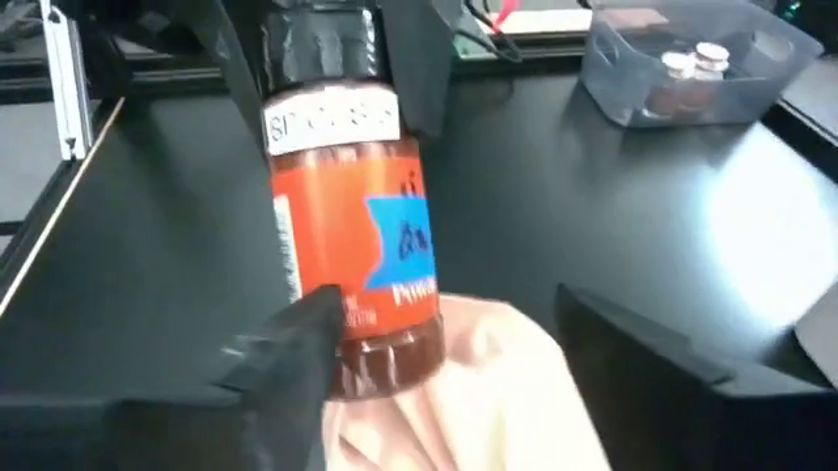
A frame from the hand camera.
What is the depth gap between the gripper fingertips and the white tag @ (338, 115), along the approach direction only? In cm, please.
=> 1.6 centimetres.
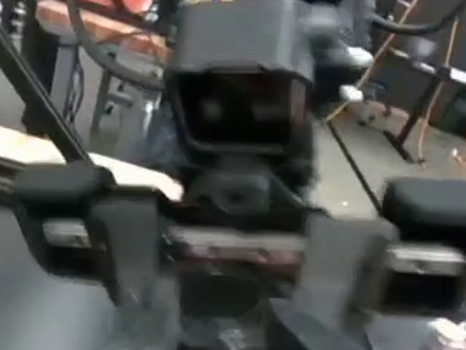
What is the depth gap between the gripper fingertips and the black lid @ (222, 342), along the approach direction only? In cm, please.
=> 1.7 centimetres.
